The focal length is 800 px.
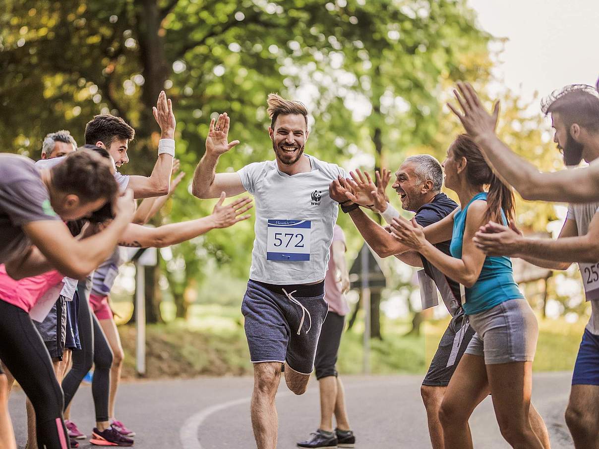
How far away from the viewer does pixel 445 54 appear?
61.5ft

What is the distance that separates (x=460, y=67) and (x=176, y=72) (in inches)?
327

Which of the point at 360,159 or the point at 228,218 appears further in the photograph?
the point at 360,159

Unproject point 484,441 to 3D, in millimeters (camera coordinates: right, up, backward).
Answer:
(1873, -2199, -8047)

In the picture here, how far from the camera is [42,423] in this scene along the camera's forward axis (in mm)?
3881

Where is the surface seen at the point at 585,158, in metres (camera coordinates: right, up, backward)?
(1.39, 0.32, -3.85)

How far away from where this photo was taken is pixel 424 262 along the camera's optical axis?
5.29 metres

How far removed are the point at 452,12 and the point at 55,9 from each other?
30.5ft

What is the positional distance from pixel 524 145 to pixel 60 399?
65.9 feet

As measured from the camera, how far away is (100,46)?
60.7 ft

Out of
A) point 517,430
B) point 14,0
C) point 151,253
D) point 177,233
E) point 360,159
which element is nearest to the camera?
point 517,430

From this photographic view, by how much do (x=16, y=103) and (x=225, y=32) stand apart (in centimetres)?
507

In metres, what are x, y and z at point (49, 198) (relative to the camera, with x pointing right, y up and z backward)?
(-1.10, 0.11, -3.50)

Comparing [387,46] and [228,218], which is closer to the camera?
[228,218]

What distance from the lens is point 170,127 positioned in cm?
566

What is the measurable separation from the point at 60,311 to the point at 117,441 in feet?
6.06

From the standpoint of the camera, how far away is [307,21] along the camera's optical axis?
18.3 metres

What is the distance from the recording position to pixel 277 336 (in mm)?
5383

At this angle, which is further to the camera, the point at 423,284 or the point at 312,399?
the point at 312,399

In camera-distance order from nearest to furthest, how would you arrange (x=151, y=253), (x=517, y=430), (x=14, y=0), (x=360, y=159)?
(x=517, y=430) < (x=151, y=253) < (x=14, y=0) < (x=360, y=159)

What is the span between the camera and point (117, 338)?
25.6 feet

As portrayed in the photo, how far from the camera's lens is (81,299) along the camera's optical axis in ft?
22.1

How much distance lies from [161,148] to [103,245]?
219 cm
